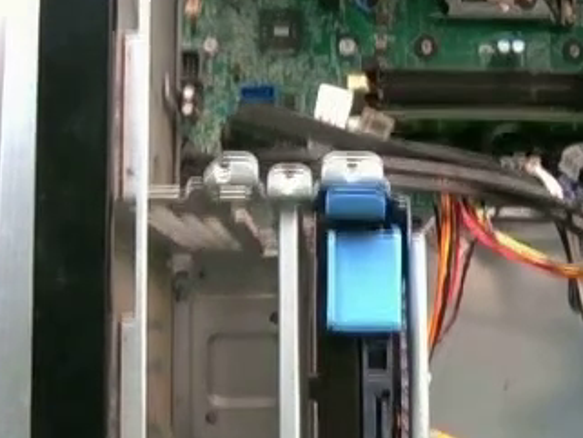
Operator: Is it the surface at (171, 429) or the surface at (355, 371) that's closer to the camera?
A. the surface at (171, 429) B. the surface at (355, 371)
Robot: B
Operator: Is it the surface at (573, 113) or the surface at (347, 268) that's closer to the camera?
A. the surface at (347, 268) B. the surface at (573, 113)
Robot: A
Operator: I want to know how far the disk at (362, 280) is from the camera.
A. 33.5 centimeters B. 7.2 centimeters C. 20.0 centimeters D. 12.0 centimeters
Robot: C
Operator: What is the true 3D distance from the surface at (355, 371) to the surface at (347, 268)?
A. 2.9 centimeters B. 1.4 centimeters C. 6.0 centimeters
Robot: A
Operator: Could you tell me how far apart the surface at (66, 371) and the disk at (362, 280) really are?
A. 8.0 centimeters B. 13.5 centimeters
Robot: A
Operator: From where this photo was taken, how far away is the surface at (66, 371)?
A. 10.1 centimeters B. 33.2 centimeters C. 60.1 centimeters D. 18.3 centimeters
Robot: D
Operator: Depth to the surface at (102, 106), please.
A. 11.6 centimeters B. 19.4 centimeters
Robot: B
Operator: Calculate the distance from the surface at (573, 113) to the surface at (102, 106).
A. 21.4 centimeters B. 32.7 centimeters
Robot: A
